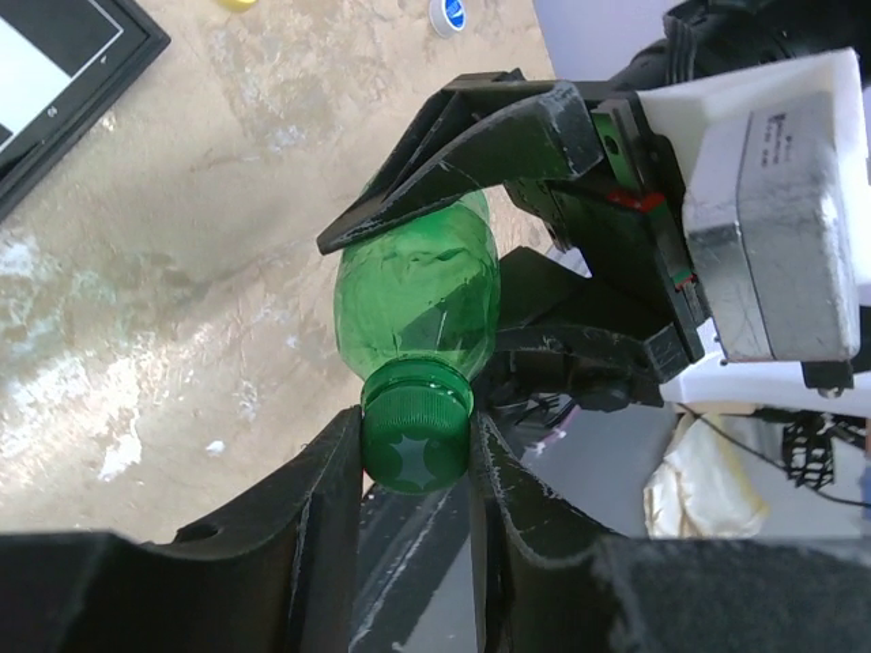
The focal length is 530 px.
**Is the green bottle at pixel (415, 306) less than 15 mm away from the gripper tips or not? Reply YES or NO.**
NO

